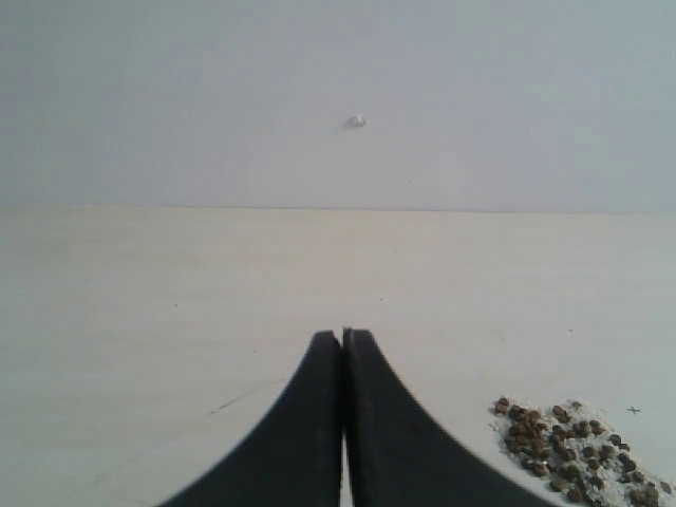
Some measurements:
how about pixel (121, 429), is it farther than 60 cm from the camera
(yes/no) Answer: no
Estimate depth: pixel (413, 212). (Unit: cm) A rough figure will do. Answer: I'd say 74 cm.
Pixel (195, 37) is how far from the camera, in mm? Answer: It's 580 mm away.
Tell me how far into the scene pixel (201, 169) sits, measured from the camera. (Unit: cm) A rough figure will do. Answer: 66 cm or so.
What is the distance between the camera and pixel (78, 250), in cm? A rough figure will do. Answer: Its depth is about 56 cm.
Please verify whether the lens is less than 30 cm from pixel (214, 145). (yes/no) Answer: no
